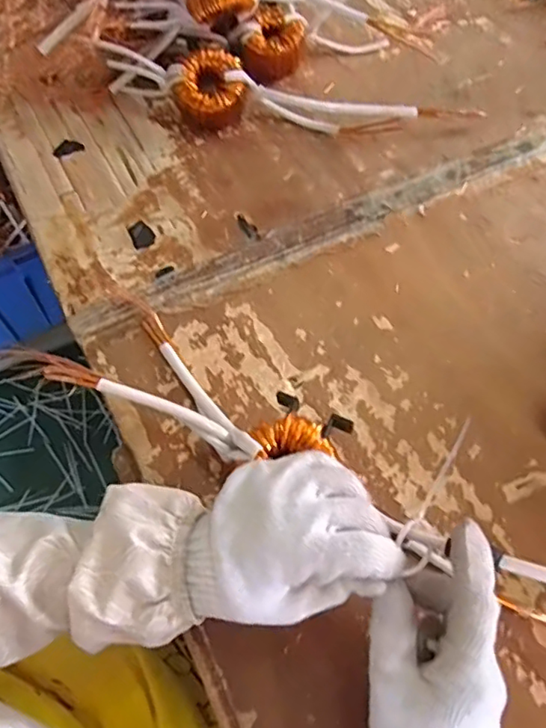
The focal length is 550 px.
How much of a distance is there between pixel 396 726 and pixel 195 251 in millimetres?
414

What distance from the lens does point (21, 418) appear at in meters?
1.255

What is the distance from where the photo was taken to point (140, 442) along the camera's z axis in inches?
17.71

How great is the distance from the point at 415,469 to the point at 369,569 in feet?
0.534

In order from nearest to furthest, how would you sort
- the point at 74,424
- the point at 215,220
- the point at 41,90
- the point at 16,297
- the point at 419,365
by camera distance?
the point at 419,365, the point at 215,220, the point at 41,90, the point at 16,297, the point at 74,424

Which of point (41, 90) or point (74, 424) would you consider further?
point (74, 424)

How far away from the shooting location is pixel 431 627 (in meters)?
0.344

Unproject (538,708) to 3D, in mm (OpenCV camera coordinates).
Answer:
(174, 227, 364)

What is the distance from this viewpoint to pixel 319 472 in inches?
13.01

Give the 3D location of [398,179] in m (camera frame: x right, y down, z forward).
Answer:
(0.133, -0.196, 0.589)

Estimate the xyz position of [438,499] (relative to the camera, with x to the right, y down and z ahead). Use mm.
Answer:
(128, 105, 429)

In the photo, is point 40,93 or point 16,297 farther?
point 16,297

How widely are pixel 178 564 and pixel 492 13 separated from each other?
2.666 feet

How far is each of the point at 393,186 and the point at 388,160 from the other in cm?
3.7

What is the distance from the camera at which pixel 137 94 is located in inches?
25.47

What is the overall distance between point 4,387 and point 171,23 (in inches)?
36.28

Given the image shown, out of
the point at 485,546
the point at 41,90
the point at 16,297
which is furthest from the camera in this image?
the point at 16,297

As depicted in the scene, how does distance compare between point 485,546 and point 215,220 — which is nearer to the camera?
point 485,546

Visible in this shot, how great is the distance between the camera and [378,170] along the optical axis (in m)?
0.596

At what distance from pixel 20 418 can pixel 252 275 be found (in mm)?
934

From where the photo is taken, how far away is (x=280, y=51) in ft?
2.121

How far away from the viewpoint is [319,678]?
14.72 inches

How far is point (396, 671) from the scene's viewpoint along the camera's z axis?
0.307 m
